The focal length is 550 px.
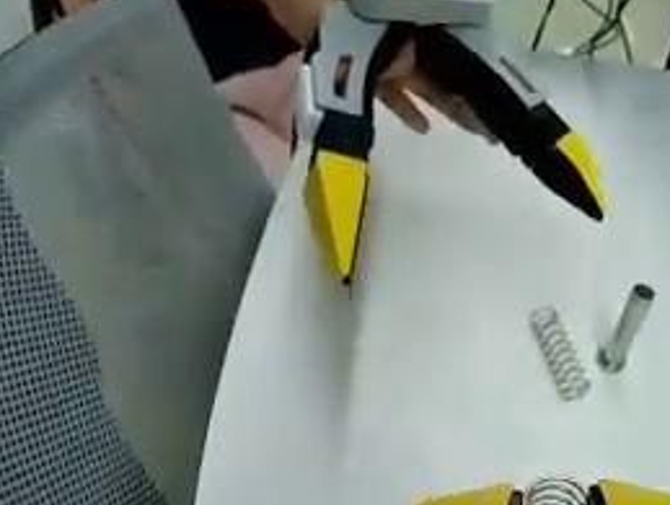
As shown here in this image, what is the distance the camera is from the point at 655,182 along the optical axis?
1.225 ft

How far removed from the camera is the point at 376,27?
24.4 cm

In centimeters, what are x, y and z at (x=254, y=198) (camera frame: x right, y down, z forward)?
(-5.7, -3.7, 37.9)

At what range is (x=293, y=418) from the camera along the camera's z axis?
260mm

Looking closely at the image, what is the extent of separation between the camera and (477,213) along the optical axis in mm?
358

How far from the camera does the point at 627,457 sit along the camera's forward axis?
0.723 ft

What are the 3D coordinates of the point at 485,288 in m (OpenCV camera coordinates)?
(0.086, 0.021, 0.308)

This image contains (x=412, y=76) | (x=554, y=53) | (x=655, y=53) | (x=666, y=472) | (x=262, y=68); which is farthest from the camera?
(x=655, y=53)

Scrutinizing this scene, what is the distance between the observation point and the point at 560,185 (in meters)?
0.264

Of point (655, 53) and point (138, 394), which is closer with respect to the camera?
point (138, 394)

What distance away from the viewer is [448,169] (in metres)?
0.395

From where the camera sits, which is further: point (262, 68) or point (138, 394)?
point (262, 68)

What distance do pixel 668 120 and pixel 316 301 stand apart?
0.385 m

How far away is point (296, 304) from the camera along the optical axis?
0.312 m

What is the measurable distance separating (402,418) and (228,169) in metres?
0.196

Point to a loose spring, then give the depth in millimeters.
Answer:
(560, 353), 266 millimeters

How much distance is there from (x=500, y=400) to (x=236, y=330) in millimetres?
147

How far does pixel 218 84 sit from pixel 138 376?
66.0 centimetres
